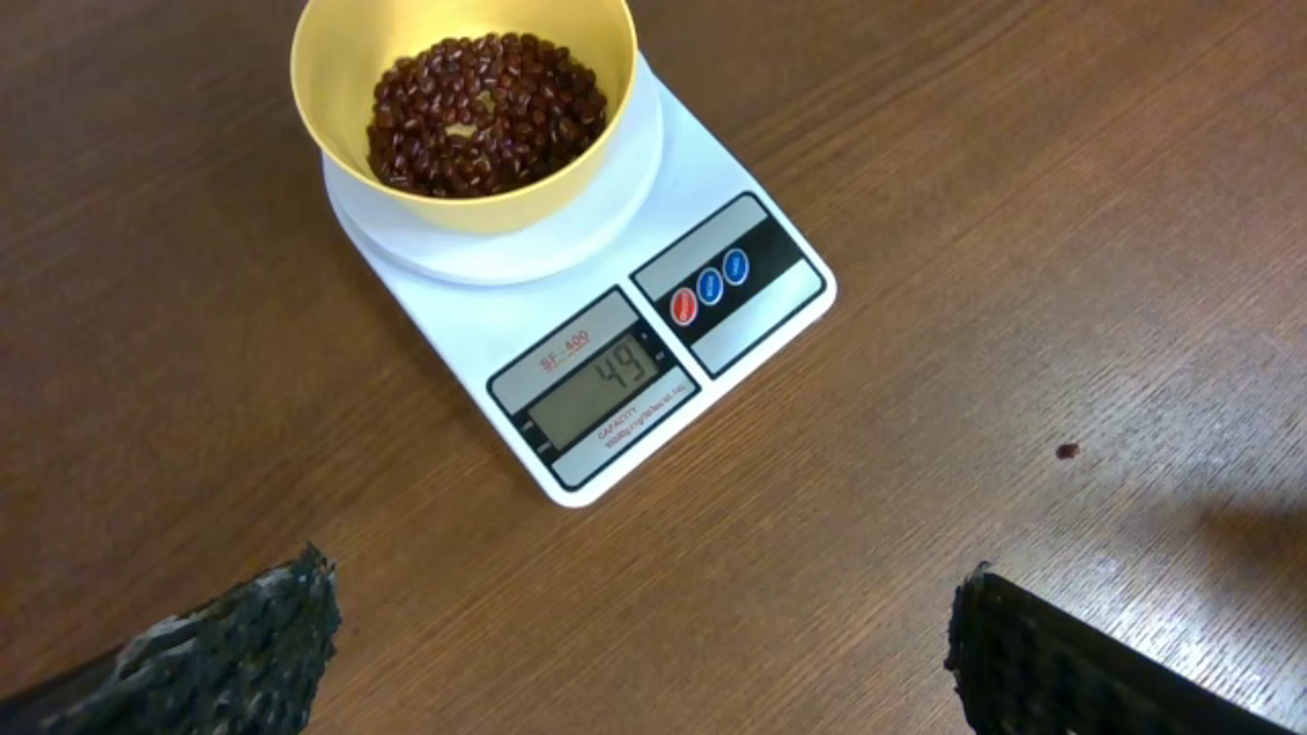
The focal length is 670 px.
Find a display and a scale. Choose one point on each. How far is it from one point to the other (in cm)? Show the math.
Display: pixel (619, 370), depth ≈ 27.0 cm
Scale: pixel (601, 315), depth ≈ 27.2 cm
Difference across the image ≈ 2.4 cm
Depth difference = 27.2 - 27.0 = 0.2 cm
Straight-line distance = √(difference across the image² + depth difference²) = √(2.4² + 0.2²) = 2.4 cm
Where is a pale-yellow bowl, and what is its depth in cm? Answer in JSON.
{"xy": [356, 33], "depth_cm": 25.0}
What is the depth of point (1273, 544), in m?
0.28
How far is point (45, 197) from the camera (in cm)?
30.0
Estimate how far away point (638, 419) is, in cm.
26.6
